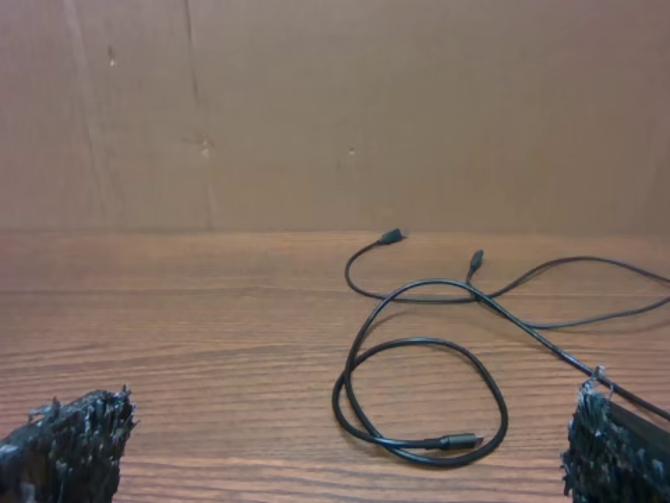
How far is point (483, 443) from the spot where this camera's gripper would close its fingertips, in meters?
0.253

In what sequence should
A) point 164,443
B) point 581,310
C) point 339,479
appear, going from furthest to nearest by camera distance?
point 581,310 → point 164,443 → point 339,479

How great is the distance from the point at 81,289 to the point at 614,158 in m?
0.670

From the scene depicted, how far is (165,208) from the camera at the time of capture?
633 mm

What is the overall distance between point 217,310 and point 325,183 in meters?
0.237

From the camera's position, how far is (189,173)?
24.04 inches

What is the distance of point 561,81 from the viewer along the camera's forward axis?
0.541 metres

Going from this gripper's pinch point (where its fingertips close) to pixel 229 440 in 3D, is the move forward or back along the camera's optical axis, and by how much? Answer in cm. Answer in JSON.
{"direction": "forward", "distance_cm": 22.0}

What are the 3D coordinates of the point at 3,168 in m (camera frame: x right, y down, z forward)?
(-0.441, -0.111, 0.615)

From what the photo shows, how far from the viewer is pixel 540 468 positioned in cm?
28.7

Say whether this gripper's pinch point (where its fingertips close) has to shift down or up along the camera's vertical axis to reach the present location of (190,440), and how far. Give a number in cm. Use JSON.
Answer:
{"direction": "down", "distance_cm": 9.6}

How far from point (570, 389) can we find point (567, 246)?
28.7 centimetres

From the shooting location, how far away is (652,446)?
7.0 cm

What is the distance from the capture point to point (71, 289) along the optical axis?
501 mm

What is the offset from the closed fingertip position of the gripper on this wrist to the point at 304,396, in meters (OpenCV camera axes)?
(-0.027, 0.077, 0.257)

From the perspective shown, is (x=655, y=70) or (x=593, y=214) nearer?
(x=655, y=70)

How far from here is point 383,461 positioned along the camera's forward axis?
0.296m

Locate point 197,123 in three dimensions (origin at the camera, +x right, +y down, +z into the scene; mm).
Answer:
(-175, -163, 582)

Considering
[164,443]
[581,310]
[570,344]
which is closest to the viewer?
[164,443]

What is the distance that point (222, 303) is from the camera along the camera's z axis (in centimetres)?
47.3

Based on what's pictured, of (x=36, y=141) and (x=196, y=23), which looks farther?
(x=36, y=141)

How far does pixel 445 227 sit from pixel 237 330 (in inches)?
13.24

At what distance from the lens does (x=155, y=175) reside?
0.613 m

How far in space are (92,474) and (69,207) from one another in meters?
0.646

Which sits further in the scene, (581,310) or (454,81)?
(454,81)

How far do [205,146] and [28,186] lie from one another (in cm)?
25.4

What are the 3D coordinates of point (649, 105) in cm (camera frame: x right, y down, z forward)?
(39.6, -18.4, 54.8)
